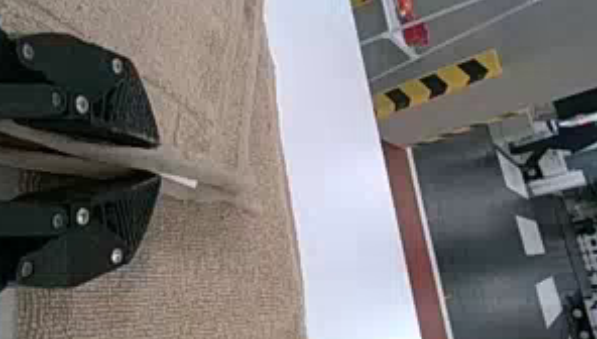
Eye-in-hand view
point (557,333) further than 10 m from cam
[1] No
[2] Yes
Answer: 1
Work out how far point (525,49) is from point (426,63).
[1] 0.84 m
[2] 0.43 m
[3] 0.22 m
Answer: 2
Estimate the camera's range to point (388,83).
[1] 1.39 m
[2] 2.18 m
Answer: 2
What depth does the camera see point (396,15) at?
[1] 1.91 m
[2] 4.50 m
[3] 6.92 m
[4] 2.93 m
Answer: 1
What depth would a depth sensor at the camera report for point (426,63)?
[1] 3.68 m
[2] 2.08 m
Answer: 2
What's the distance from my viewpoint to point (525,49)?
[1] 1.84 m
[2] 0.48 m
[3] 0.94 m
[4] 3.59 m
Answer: 1
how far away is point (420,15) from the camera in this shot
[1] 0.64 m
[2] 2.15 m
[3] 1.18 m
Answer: 2
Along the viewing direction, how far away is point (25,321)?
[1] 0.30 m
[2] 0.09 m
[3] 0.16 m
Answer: 3
